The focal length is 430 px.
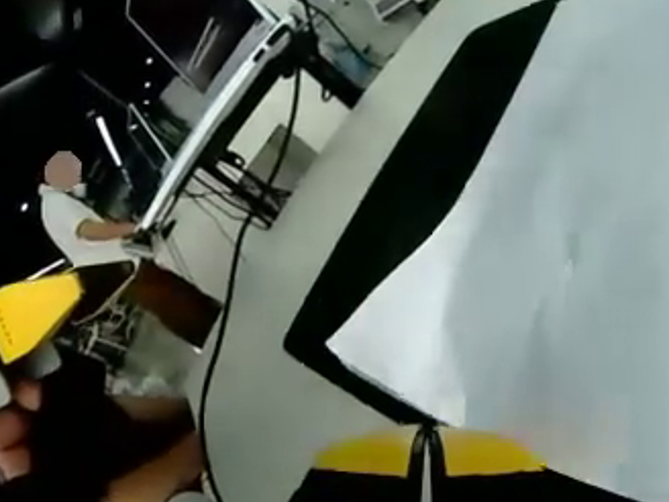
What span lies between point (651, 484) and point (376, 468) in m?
0.06

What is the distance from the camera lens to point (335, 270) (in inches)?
10.73

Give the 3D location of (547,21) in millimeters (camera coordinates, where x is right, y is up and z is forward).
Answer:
(142, 163, 243)

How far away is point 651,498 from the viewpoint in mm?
64

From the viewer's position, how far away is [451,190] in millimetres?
217

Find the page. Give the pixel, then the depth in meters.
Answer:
(663, 276), 0.091 meters

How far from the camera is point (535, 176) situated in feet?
0.54

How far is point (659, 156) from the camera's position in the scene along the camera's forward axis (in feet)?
0.37

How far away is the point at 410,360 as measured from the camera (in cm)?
16.4

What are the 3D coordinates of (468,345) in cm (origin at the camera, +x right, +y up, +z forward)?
(4.7, -3.4, 14.7)

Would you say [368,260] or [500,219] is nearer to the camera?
[500,219]

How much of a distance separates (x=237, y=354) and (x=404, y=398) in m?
0.20

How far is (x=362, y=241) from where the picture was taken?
26.5 centimetres

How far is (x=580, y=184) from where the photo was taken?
0.464 ft

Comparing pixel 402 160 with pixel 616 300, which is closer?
pixel 616 300

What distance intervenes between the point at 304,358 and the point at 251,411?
5.6 centimetres

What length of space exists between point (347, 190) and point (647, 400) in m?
0.28

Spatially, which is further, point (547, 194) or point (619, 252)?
point (547, 194)
